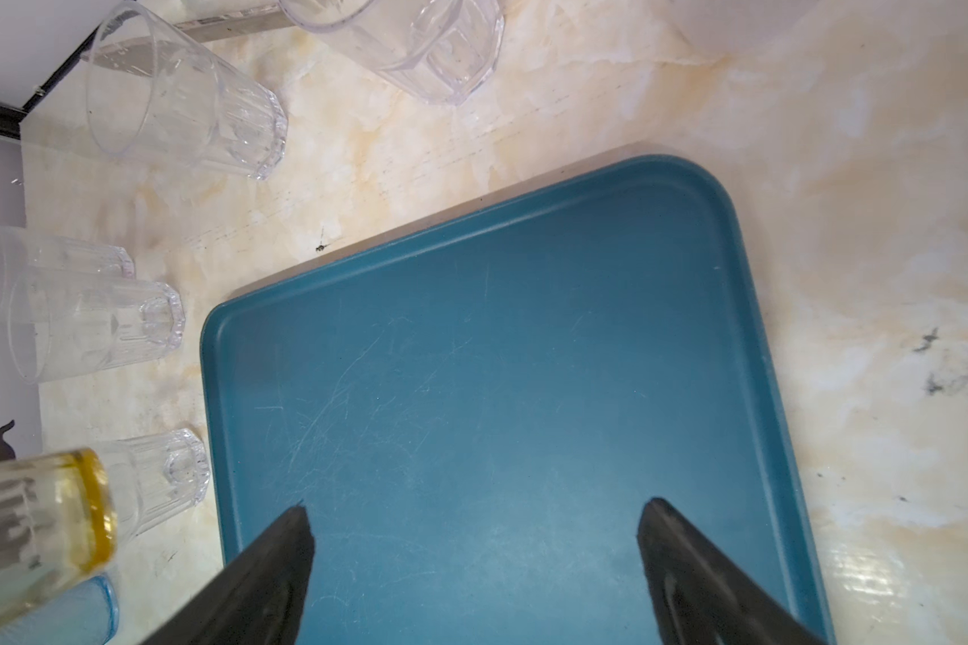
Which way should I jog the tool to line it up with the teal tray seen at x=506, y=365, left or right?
right
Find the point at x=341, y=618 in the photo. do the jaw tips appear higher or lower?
higher
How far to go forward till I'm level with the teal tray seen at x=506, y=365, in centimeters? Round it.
12
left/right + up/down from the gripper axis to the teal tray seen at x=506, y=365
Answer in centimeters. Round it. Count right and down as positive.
[1, 3]
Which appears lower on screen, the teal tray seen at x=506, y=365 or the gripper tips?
the gripper tips
